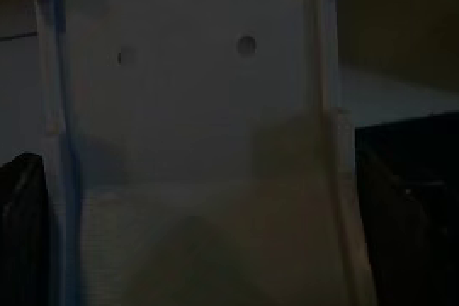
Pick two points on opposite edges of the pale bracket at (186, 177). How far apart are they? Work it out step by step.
True span ≈ 4.6 cm
Edges: (53, 191), (354, 161)
Span in the image = √((354 − 53)² + (191 − 161)²) = 302 px
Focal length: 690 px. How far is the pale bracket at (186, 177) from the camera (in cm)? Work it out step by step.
Distance from the camera = focal length × true span ÷ span in the image = 690 × 4.6 ÷ 302 = 10.5 cm
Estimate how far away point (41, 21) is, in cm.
10.9
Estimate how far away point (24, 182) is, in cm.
9.7
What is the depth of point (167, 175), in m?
0.109
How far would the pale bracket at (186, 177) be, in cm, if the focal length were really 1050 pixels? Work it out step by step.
Distance from the camera = focal length × true span ÷ span in the image = 1050 × 4.6 ÷ 302 = 16.0 cm
